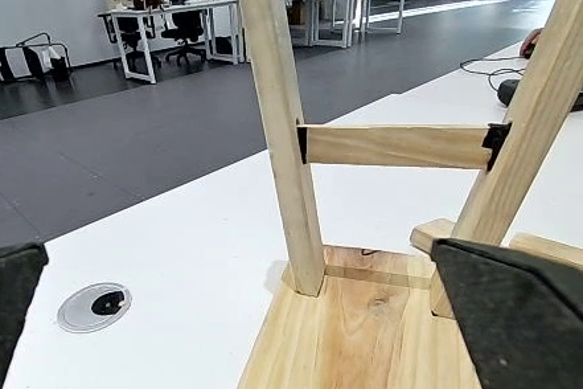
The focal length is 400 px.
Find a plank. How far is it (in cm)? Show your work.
Location: (291, 188)
Edges: (265, 129), (301, 122)
Size in the image = sqrt((301 - 265)**2 + (129 - 122)**2) = 37 px
Real size ~ 2.2 cm
Depth = focal length * real size / size in the image = 400 * 2.2 / 37 = 23.8 cm
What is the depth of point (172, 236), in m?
0.46
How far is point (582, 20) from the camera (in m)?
0.17
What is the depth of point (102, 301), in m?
0.37
